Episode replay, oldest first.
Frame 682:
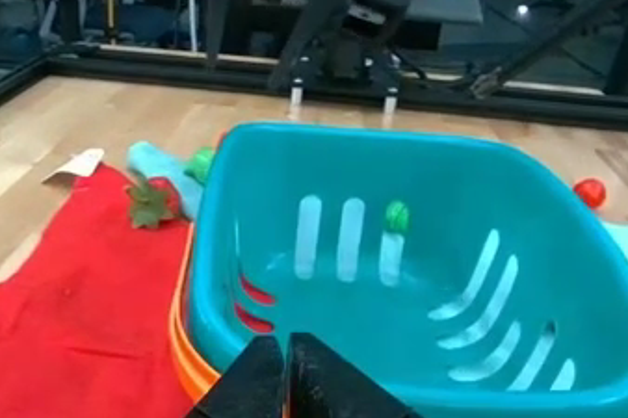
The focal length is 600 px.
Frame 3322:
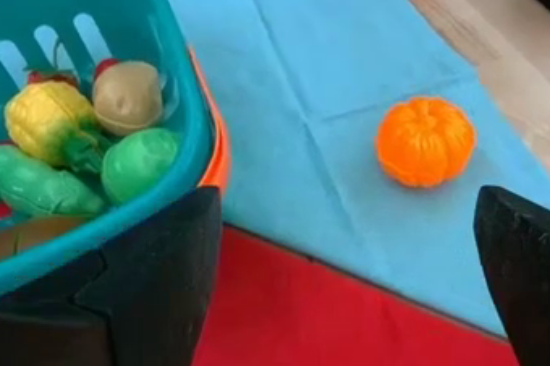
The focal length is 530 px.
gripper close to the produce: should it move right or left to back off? right
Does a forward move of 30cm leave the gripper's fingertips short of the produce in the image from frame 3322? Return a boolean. False
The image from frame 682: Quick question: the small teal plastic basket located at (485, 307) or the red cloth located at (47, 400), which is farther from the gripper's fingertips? small teal plastic basket
